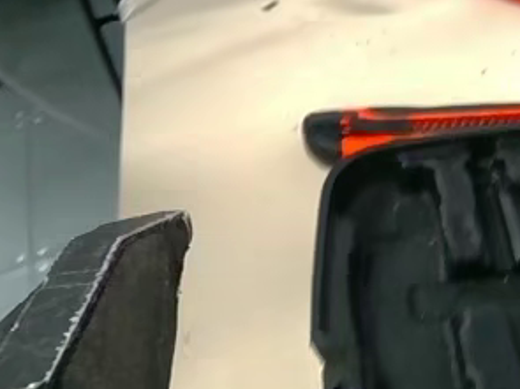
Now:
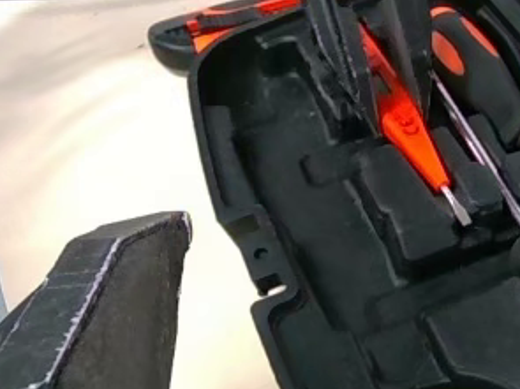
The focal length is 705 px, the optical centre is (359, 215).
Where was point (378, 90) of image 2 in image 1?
[500, 242]
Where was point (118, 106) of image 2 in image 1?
[260, 185]
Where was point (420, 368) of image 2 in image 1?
out of view
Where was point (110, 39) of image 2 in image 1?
[270, 115]
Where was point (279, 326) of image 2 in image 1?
out of view
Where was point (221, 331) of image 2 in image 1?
out of view
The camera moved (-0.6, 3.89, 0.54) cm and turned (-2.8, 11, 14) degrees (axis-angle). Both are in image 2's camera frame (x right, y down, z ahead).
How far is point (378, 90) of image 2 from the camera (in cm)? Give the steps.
Match in image 1: (500, 242)
Lens distortion: small
Without the rotation = (500, 242) rotated by (2.8, -11, -14) degrees = (362, 190)
Shift in y = 190 - 90 = 100 px
Pixels from centre = 190 - 215 = -25 px
Depth = (focal length · move down - pixels from centre · move ahead) / shift = (705 · 3.89 - (-25) · 0.54) / 100 = (2742.45 - (-13.5)) / 100 = 2755.95 / 100 = 27.6 cm
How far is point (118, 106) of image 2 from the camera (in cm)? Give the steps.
Match in image 1: (260, 185)
Lens distortion: small
Without the rotation = (260, 185) rotated by (2.8, -11, -14) degrees = (108, 192)
Shift in y = 192 - 106 = 86 px
Pixels from centre = 192 - 215 = -23 px
Depth = (focal length · move down - pixels from centre · move ahead) / shift = (705 · 3.89 - (-23) · 0.54) / 86 = (2742.45 - (-12.42)) / 86 = 2754.87 / 86 = 32.0 cm
